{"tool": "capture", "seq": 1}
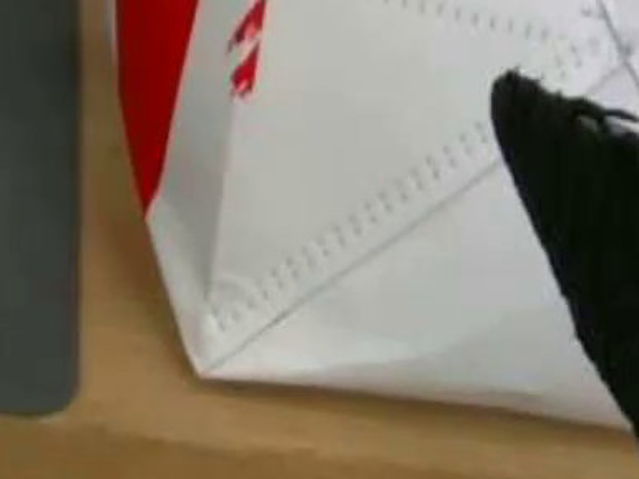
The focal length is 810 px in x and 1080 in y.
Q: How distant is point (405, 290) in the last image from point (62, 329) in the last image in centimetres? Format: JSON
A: {"result_cm": 10.2}
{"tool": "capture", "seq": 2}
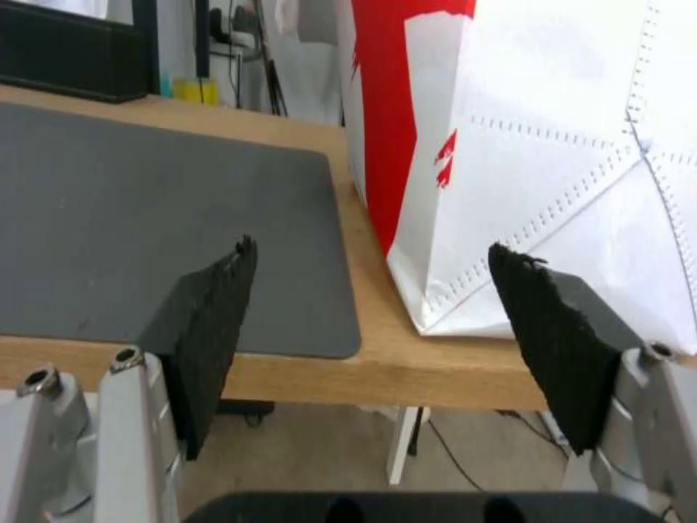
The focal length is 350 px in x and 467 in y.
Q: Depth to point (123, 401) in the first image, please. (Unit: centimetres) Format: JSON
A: {"result_cm": 22.7}
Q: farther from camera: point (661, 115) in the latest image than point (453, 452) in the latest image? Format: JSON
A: {"result": false}
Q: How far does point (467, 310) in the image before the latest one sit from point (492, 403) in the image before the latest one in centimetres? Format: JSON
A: {"result_cm": 3.1}
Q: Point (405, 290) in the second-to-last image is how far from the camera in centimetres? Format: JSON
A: {"result_cm": 24.4}
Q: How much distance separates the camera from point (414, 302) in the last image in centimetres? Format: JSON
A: {"result_cm": 20.6}
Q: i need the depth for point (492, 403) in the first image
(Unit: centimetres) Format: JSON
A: {"result_cm": 26.9}
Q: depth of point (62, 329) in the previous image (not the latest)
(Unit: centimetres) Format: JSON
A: {"result_cm": 24.1}
